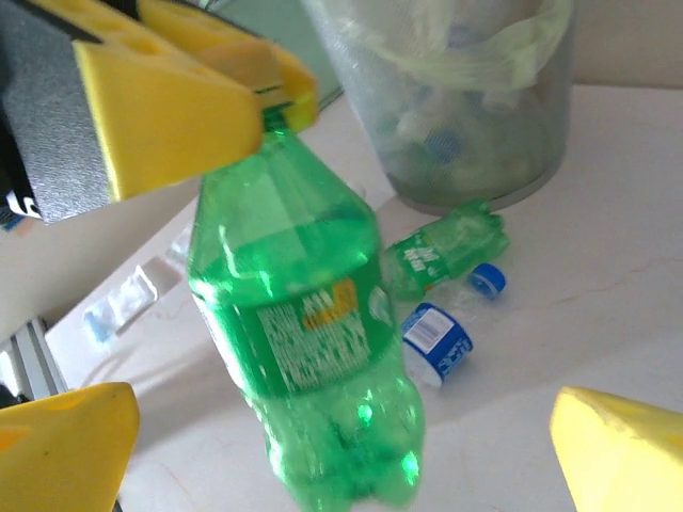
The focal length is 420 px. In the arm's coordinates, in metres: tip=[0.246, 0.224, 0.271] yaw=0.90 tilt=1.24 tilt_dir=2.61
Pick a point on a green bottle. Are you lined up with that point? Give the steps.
Green bottle: at (285, 276)
Where the gripper would land if lowered vertically: (408, 476)
Error right in the image ≈ -0.012 m
Error up in the image ≈ 0.029 m
Image right, in the arm's axes = (cos(yaw), sin(yaw)) = (cos(0.90), sin(0.90)) = (0.622, 0.783)
Image up, in the arm's axes = (-sin(yaw), cos(yaw)) = (-0.783, 0.622)
Move = error right × image right + error up × image up = -0.012 × (0.622, 0.783) + 0.029 × (-0.783, 0.622) = (-0.030, 0.009) m
New position = tip + move = (0.246, 0.224) + (-0.030, 0.009) = (0.216, 0.233) m
Distance to move = √((-0.030)² + 0.009²) = 0.031 m
Lined up (within 0.02 m)? 0.031 ≥ 0.02, so no
